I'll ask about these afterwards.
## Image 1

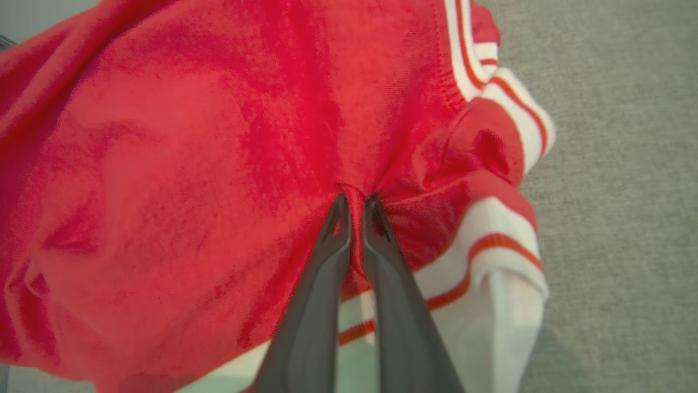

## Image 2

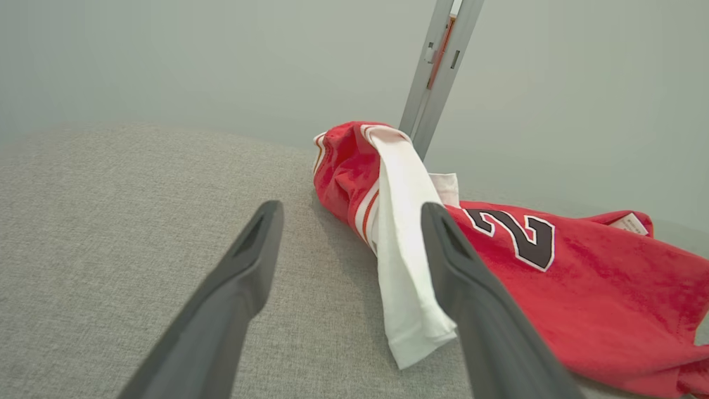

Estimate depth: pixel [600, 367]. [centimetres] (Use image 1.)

8.2

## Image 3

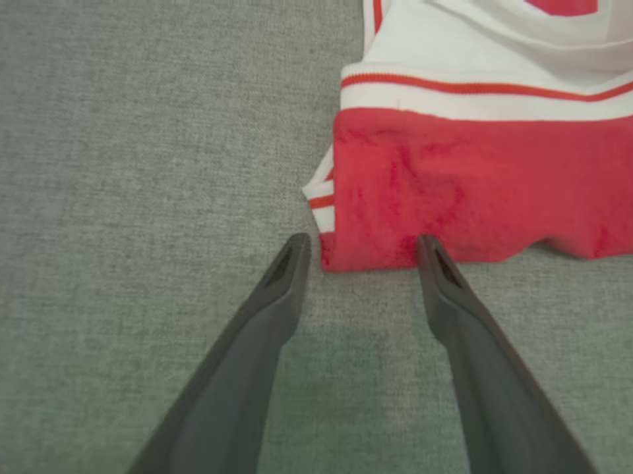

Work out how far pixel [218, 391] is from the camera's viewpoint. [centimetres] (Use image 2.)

6.3

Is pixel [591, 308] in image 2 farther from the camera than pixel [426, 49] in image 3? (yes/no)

Yes

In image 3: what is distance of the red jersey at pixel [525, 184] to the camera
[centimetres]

10.1

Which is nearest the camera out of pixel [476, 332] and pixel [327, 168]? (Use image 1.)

pixel [476, 332]

